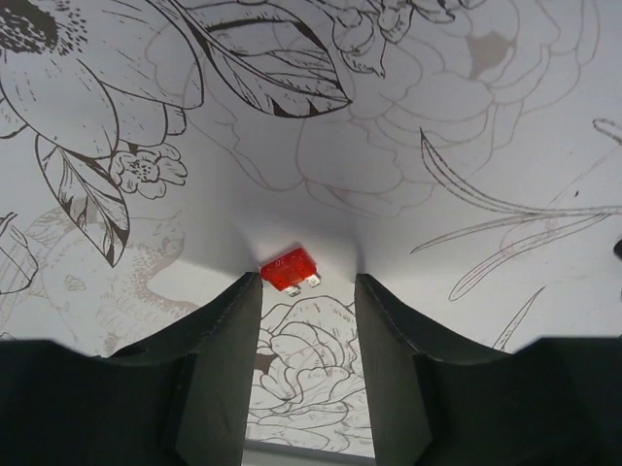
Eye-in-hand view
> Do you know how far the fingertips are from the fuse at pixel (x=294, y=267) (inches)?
0.2
